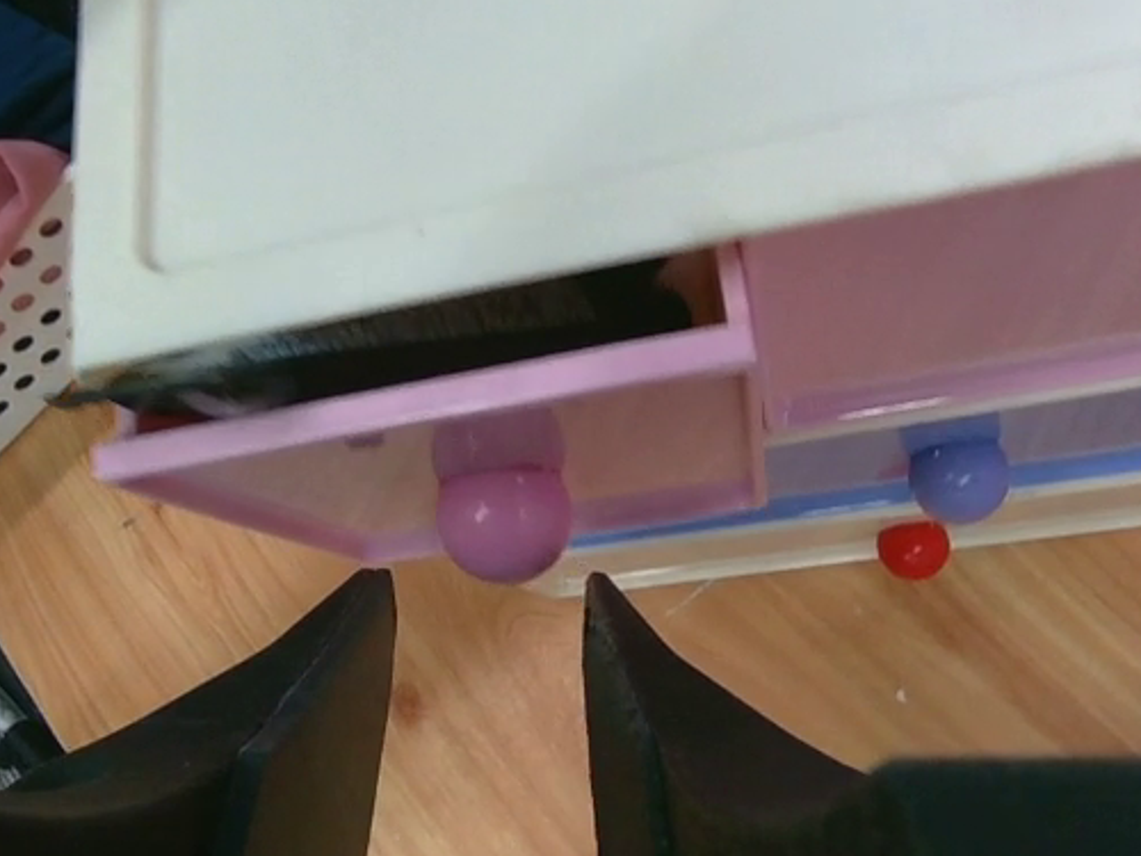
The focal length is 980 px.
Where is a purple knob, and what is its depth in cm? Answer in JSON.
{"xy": [959, 473], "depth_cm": 19.1}
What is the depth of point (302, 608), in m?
0.360
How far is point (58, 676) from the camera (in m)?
0.380
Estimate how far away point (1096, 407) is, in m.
0.184
